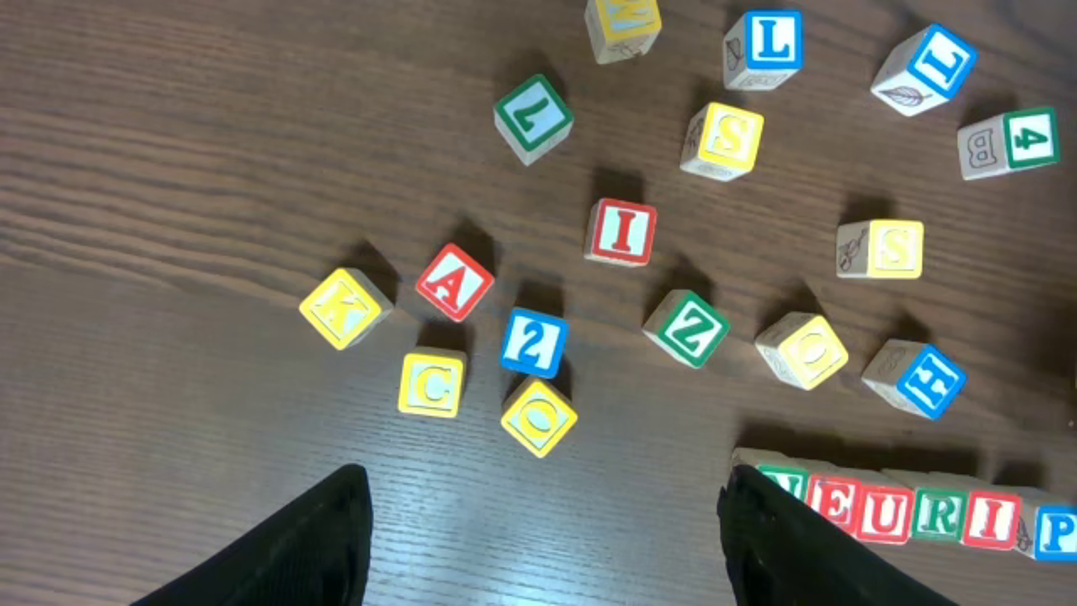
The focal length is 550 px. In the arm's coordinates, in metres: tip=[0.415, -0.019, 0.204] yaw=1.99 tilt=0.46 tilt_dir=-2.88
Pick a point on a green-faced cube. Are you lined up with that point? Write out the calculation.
Green-faced cube: at (532, 116)
Spot straight below the gripper: (510, 369)
Offset right in the image ≈ 0.010 m
Offset up in the image ≈ 0.126 m
Image right, in the arm's axes = (cos(yaw), sin(yaw)) = (cos(1.99), sin(1.99)) = (-0.407, 0.913)
Image up, in the arm's axes = (-sin(yaw), cos(yaw)) = (-0.913, -0.407)
Move = offset right * image right + offset up * image up = 0.010 * (-0.407, 0.913) + 0.126 * (-0.913, -0.407) = (-0.119, -0.042) m
New position = tip + move = (0.415, -0.019) + (-0.119, -0.042) = (0.296, -0.061) m
Distance to move = sqrt((-0.119)^2 + (-0.042)^2) = 0.126 m
Lined up (within 0.02 m)? 0.126 >= 0.02, so no
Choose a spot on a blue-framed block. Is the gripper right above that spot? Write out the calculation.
Blue-framed block: at (522, 364)
Spot straight below the gripper: (510, 369)
Offset right in the image ≈ 0.007 m
Offset up in the image ≈ 0.003 m
Image right, in the arm's axes = (cos(yaw), sin(yaw)) = (cos(1.99), sin(1.99)) = (-0.407, 0.913)
Image up, in the arm's axes = (-sin(yaw), cos(yaw)) = (-0.913, -0.407)
Move = offset right * image right + offset up * image up = 0.007 * (-0.407, 0.913) + 0.003 * (-0.913, -0.407) = (-0.006, 0.005) m
New position = tip + move = (0.415, -0.019) + (-0.006, 0.005) = (0.409, -0.014) m
Distance to move = sqrt((-0.006)^2 + 0.005^2) = 0.008 m
Lined up (within 0.02 m)? 0.008 < 0.02, so yes
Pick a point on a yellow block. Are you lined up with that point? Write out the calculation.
Yellow block: at (541, 418)
Spot straight below the gripper: (510, 369)
Offset right in the image ≈ 0.016 m
Offset up in the image ≈ -0.025 m
Image right, in the arm's axes = (cos(yaw), sin(yaw)) = (cos(1.99), sin(1.99)) = (-0.407, 0.913)
Image up, in the arm's axes = (-sin(yaw), cos(yaw)) = (-0.913, -0.407)
Move = offset right * image right + offset up * image up = 0.016 * (-0.407, 0.913) + (-0.025) * (-0.913, -0.407) = (0.016, 0.025) m
New position = tip + move = (0.415, -0.019) + (0.016, 0.025) = (0.431, 0.006) m
Distance to move = sqrt(0.016^2 + 0.025^2) = 0.030 m
Lined up (within 0.02 m)? 0.030 >= 0.02, so no
